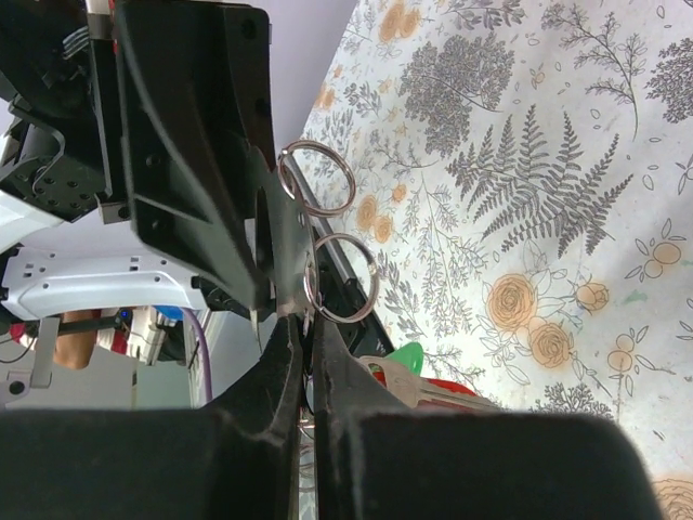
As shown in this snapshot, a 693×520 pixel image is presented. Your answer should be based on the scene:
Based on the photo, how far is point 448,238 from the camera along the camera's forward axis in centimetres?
39.2

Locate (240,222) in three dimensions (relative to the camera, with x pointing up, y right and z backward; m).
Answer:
(0.014, -0.040, -0.175)

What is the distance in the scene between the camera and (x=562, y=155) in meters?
0.315

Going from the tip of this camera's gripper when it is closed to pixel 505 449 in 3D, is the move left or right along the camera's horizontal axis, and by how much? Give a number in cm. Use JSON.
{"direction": "right", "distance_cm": 2.3}

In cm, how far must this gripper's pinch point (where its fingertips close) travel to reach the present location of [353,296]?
35.1

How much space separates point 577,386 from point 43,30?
0.340 m

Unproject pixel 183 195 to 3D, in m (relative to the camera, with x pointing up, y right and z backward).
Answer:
(0.027, -0.068, -0.190)

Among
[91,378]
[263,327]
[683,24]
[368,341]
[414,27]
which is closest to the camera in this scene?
[683,24]

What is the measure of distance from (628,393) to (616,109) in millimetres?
163

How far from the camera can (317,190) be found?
0.620 meters

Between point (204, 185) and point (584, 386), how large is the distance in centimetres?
23.6

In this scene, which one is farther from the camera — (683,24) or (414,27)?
(414,27)

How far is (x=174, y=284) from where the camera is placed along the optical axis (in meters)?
0.445

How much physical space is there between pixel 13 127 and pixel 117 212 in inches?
6.53

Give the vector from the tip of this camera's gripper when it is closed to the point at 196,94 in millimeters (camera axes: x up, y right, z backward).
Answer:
(85, -48, -33)

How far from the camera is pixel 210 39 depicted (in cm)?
19.1

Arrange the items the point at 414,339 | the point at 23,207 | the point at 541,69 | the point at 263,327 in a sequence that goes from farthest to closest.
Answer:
1. the point at 263,327
2. the point at 414,339
3. the point at 541,69
4. the point at 23,207

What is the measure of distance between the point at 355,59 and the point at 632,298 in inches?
17.74

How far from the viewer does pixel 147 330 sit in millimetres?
1386

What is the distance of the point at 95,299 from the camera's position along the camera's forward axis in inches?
17.58

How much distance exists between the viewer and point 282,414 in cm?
7.2

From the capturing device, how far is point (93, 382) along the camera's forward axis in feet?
8.167

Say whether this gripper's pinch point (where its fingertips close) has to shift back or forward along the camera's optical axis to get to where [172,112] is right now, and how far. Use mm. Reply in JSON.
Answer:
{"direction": "forward", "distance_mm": 23}

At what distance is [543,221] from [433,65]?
0.211 metres

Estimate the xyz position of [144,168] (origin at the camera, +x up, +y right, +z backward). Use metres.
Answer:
(0.038, -0.084, -0.189)

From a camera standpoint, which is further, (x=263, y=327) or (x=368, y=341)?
(x=263, y=327)

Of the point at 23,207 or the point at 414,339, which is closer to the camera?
the point at 23,207
